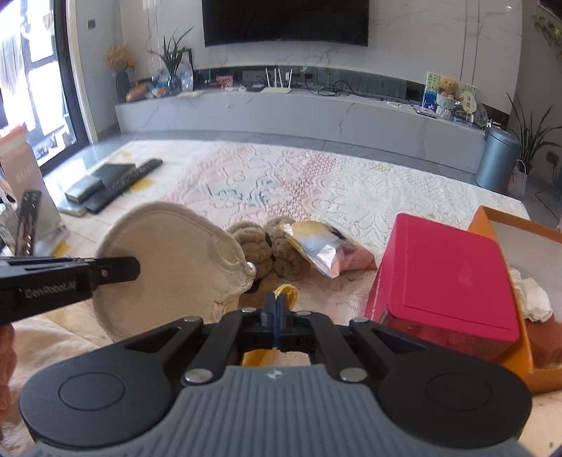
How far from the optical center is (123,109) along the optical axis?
6.354ft

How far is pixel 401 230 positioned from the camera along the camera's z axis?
8.34 inches

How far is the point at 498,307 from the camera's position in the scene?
0.469 feet

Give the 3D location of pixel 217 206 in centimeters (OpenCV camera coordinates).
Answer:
(-10.6, -5.3, 44.4)

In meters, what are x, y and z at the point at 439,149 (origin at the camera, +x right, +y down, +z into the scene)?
(1.070, -0.583, 1.440)

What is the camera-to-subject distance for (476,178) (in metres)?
1.363

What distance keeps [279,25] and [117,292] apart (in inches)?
74.52

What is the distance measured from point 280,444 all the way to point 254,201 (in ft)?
1.408

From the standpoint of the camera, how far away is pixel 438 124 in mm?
1346

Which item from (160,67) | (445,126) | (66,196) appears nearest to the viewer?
(66,196)

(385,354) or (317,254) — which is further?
(317,254)

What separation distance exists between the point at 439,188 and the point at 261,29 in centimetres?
167.7

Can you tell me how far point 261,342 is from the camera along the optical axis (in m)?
0.089

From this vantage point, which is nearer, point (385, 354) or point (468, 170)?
point (385, 354)

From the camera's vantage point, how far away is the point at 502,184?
1201 millimetres

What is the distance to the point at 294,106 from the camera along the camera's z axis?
1594mm

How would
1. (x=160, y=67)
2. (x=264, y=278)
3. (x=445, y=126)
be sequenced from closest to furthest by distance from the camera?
(x=264, y=278) < (x=445, y=126) < (x=160, y=67)

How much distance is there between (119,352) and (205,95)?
79.90 inches

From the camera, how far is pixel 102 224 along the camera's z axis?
420 millimetres

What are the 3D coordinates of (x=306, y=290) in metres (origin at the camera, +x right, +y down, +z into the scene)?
(0.034, 0.064, 0.313)

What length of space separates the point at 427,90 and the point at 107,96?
2.803 meters

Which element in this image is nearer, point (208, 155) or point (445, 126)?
point (208, 155)

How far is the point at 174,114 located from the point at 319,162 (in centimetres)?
181.2
